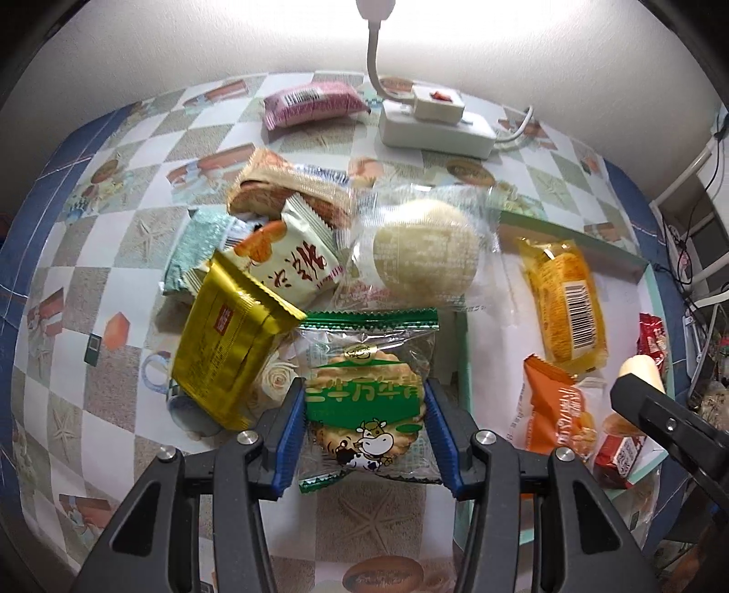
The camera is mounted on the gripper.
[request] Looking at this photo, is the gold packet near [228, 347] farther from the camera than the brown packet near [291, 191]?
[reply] no
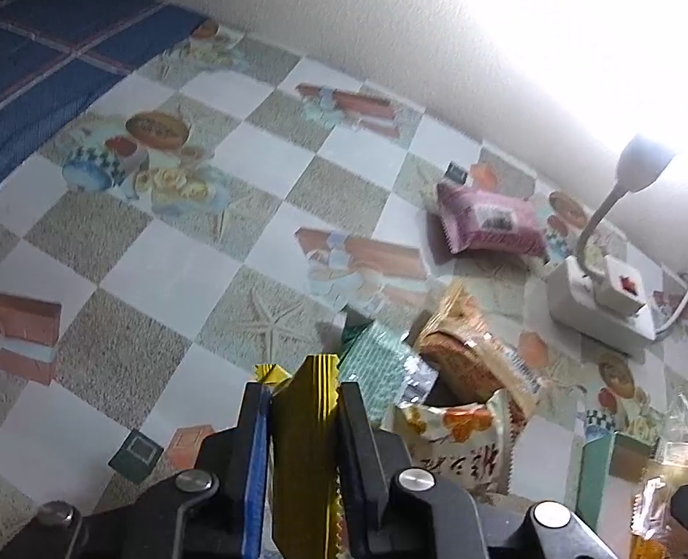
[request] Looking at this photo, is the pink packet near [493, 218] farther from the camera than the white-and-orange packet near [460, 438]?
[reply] yes
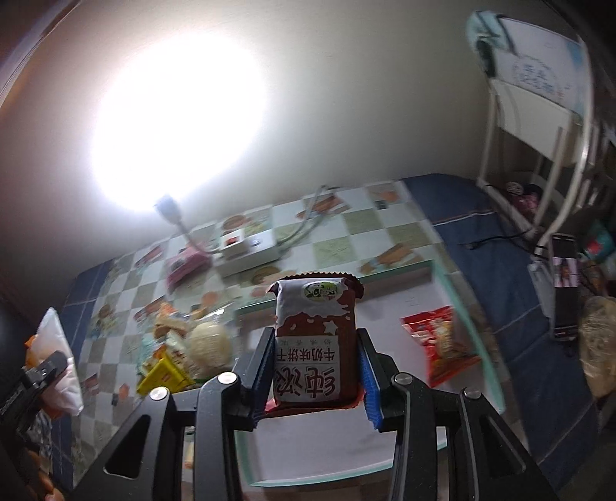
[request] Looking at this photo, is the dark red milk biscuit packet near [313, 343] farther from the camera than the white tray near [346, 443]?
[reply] no
